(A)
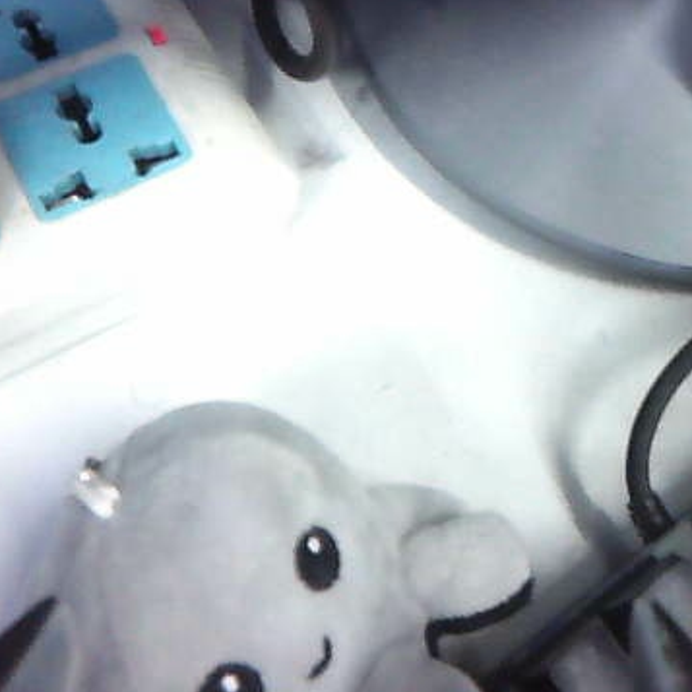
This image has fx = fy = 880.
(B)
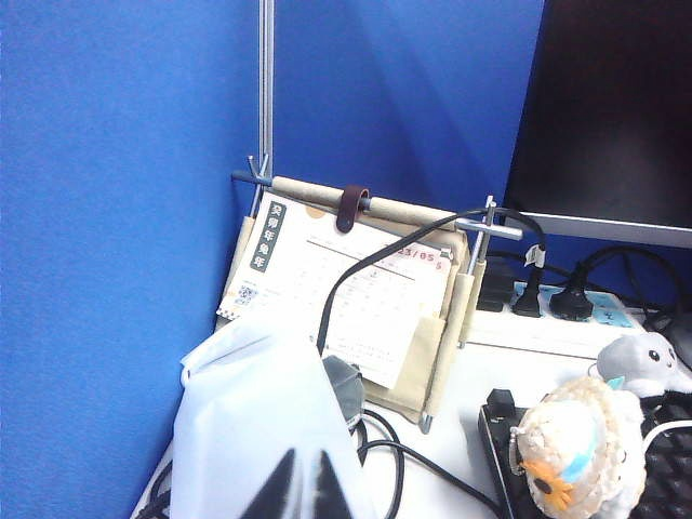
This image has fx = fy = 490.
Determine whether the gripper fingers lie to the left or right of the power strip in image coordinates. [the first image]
Right
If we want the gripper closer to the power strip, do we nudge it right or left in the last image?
Right
